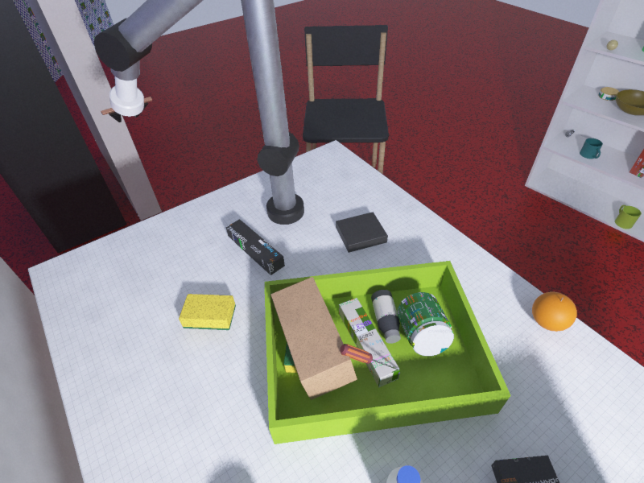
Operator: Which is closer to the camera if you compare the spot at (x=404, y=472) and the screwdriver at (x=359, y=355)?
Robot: The spot at (x=404, y=472).
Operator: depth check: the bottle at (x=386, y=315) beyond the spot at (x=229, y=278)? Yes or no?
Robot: No.
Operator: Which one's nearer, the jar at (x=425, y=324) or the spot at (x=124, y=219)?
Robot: The jar at (x=425, y=324).
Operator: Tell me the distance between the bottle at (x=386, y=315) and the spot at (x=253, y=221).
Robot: About 45.9 cm.
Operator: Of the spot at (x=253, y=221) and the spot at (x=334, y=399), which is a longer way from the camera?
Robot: The spot at (x=253, y=221).
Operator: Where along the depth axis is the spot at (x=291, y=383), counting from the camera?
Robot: About 78.7 cm.
